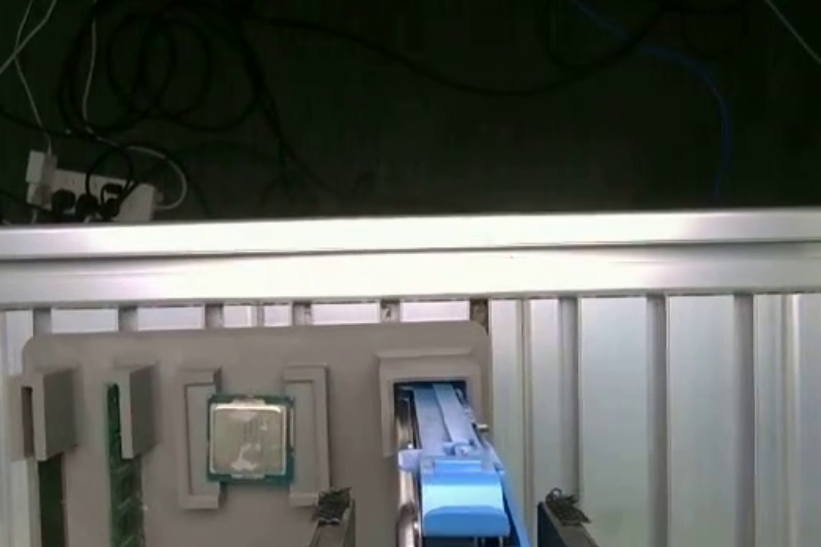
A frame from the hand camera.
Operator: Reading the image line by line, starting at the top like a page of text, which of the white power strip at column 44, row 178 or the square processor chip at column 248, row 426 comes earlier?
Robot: The white power strip
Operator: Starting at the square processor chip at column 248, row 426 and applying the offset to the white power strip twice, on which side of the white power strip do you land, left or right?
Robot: Left
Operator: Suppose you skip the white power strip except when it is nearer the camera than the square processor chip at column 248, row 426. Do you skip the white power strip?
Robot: Yes
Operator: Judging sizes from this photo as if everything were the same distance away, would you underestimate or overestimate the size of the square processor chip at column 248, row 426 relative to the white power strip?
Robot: Overestimate
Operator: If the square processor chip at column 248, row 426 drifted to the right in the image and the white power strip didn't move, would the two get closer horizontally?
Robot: No
